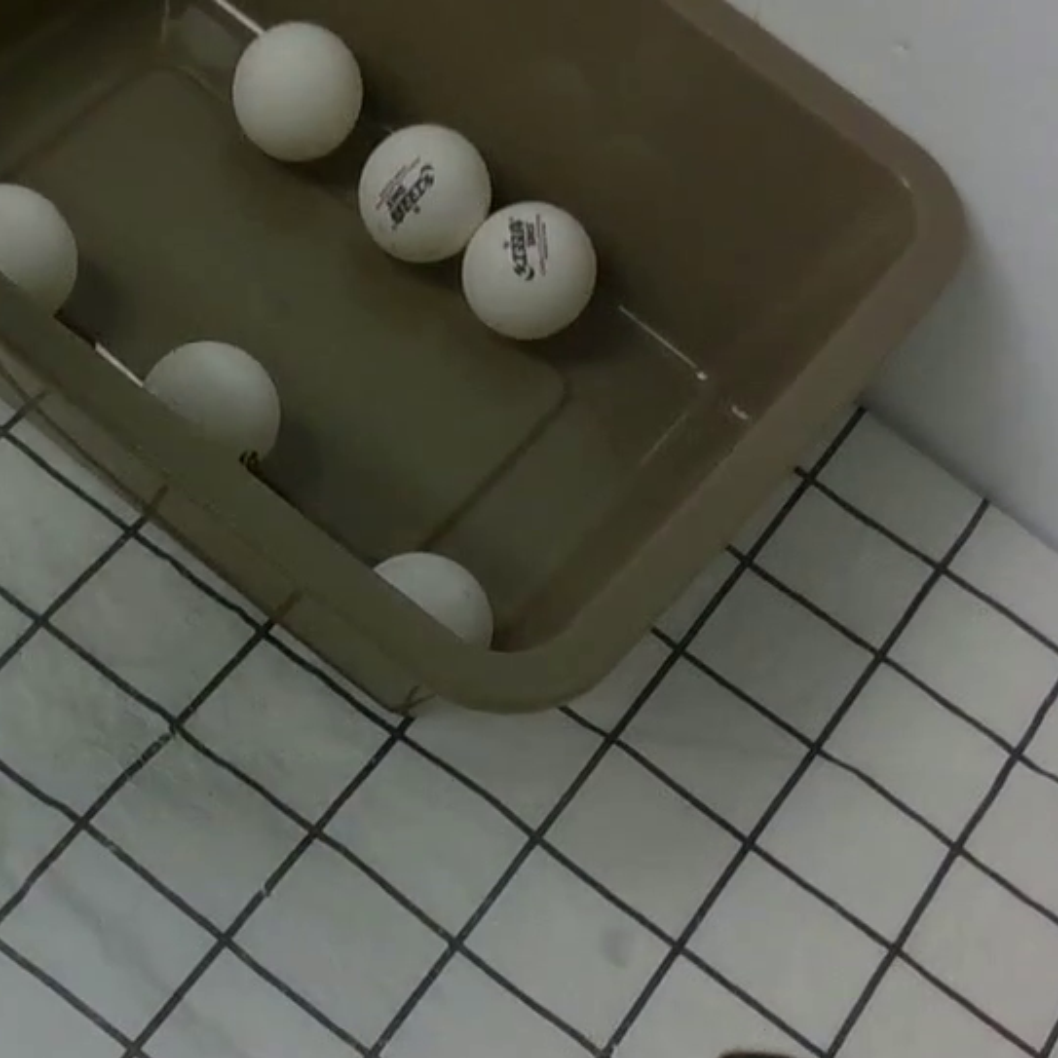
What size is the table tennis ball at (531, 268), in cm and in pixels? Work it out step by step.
True size ≈ 4.1 cm
Edge pixels: (491, 328), (568, 213)
Apparent size = √((568 - 491)² + (328 - 213)²) = 138 px
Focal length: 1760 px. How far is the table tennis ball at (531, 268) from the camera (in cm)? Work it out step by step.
Distance from the camera = focal length × true size / apparent size = 1760 × 4.1 / 138 = 52.3 cm
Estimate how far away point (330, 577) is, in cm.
41.0
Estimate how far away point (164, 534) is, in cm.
51.0
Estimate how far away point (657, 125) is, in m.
0.525
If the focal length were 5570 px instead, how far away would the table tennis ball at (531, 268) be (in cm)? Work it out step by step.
Distance from the camera = focal length × true size / apparent size = 5570 × 4.1 / 138 = 165.5 cm
